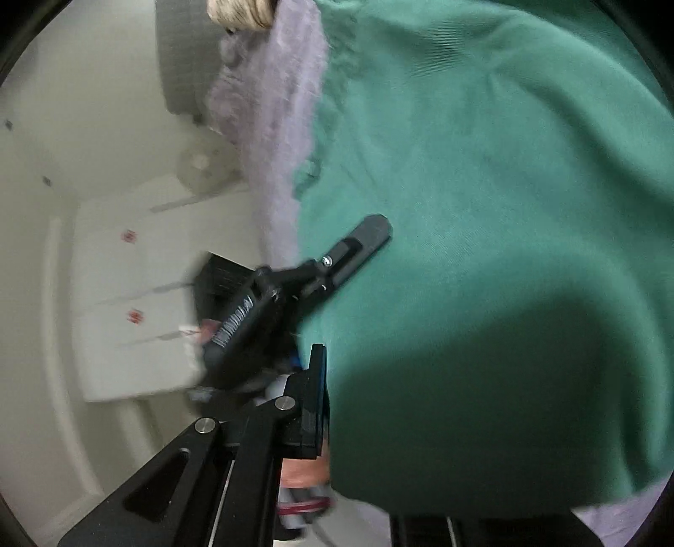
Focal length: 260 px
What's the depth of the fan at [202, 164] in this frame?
1.55 m.
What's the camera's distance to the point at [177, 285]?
1.58 m.
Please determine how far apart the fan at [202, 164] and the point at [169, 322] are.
1.14 m.
